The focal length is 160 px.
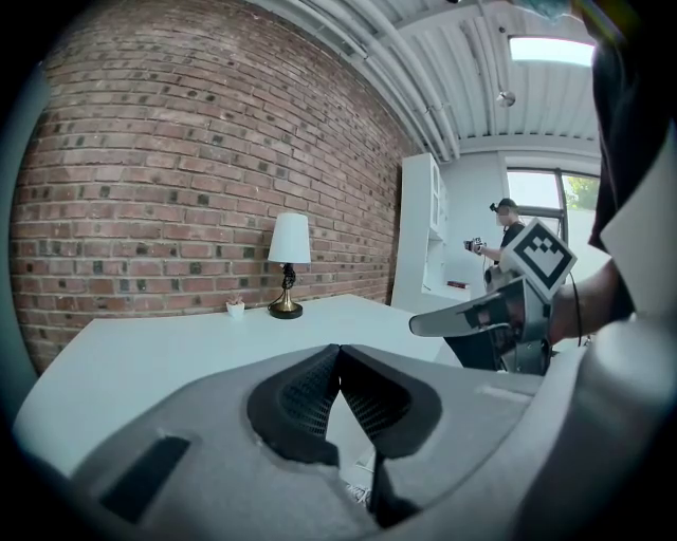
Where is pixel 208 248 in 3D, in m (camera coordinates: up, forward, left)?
(0.069, 0.464, 0.456)

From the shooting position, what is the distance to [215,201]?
0.45 m

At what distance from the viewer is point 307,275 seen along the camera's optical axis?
2.565ft

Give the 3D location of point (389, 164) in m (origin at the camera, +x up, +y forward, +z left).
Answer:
(0.910, 1.216, -0.432)

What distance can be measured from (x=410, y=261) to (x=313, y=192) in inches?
36.21

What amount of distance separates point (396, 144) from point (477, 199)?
56.22 inches

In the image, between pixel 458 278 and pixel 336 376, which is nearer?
pixel 336 376

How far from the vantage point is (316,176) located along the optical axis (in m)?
0.74

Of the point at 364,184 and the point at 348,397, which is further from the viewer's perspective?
the point at 364,184

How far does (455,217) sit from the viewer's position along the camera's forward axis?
1898mm

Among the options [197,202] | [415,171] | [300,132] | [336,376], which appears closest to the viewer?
[336,376]

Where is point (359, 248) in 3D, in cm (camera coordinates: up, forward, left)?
(13.1, 104.7, -12.6)

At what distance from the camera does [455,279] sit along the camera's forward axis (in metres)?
1.90

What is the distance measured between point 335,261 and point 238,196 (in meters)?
0.58

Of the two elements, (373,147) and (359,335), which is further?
(373,147)

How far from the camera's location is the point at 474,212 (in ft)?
5.68

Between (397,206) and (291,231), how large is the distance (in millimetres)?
1175

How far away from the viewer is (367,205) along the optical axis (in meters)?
1.06

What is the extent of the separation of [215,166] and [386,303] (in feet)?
4.94

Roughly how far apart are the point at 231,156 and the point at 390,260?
4.313 feet

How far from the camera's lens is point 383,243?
1.26 metres

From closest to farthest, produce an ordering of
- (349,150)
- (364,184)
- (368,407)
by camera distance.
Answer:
1. (368,407)
2. (349,150)
3. (364,184)

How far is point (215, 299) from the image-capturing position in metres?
0.49
